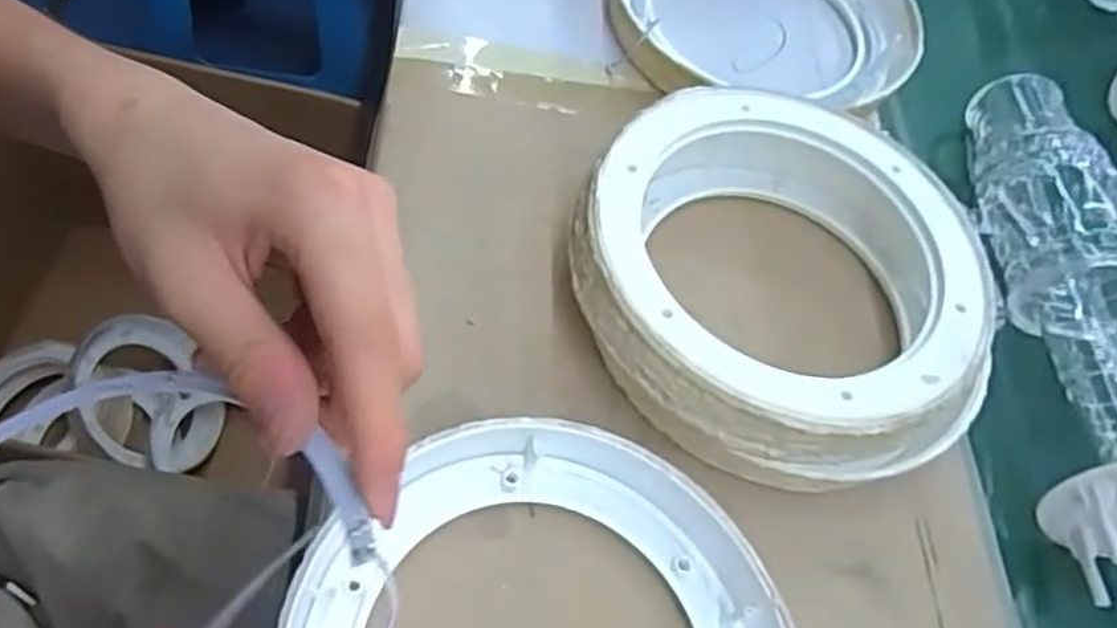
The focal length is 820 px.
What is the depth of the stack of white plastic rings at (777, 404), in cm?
44.4
